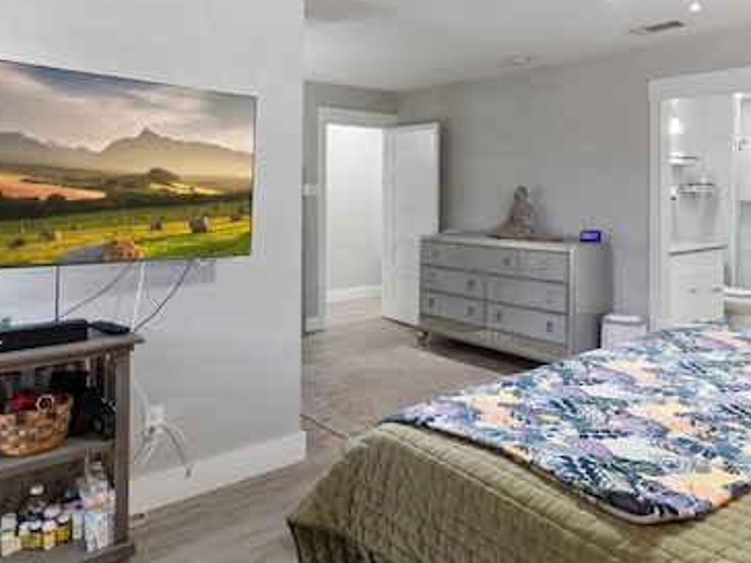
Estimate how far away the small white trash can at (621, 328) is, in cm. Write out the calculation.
Edges: (600, 330), (648, 330)
True size ≈ 32.4 cm
Size in the image = 648 - 600 = 48 px
Focal length ≈ 600 px
Depth = focal length · true size / size in the image = 600 · 32.4 / 48 = 405.0 cm
